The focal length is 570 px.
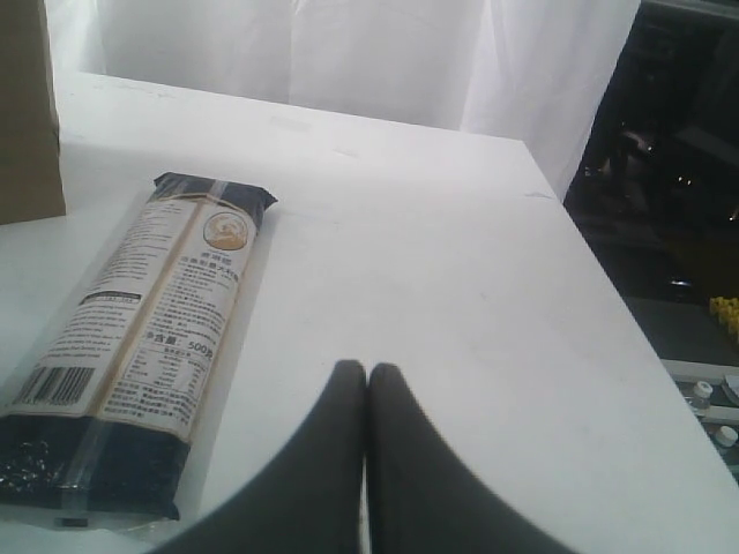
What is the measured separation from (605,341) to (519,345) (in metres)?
0.072

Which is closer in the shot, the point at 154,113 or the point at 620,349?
the point at 620,349

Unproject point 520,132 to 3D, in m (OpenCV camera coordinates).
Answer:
(0.201, -0.159, 0.755)

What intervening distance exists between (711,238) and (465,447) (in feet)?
6.812

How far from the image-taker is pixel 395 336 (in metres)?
0.394

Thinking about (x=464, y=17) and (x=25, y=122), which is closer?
(x=25, y=122)

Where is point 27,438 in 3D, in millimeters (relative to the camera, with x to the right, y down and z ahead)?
(-152, 83, 257)

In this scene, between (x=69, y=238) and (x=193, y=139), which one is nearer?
(x=69, y=238)

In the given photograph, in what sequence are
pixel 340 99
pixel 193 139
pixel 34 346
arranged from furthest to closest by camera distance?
pixel 340 99 > pixel 193 139 > pixel 34 346

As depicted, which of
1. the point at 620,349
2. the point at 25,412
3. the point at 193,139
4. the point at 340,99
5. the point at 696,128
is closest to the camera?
the point at 25,412

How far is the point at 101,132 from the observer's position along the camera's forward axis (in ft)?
1.900

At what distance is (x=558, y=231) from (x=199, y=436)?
0.391 metres

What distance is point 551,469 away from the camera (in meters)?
0.322

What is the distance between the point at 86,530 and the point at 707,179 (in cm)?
219.8

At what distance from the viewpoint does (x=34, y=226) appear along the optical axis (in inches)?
16.94

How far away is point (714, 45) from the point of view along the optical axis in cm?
169.1

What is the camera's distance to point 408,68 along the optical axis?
73.0cm

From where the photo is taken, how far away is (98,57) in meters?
0.716

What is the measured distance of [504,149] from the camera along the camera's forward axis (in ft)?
2.345

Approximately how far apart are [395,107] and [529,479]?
21.43 inches

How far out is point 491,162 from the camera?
2.211ft

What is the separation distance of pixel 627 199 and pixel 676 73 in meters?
0.491

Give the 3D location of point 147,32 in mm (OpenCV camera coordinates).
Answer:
(-275, -273, 714)
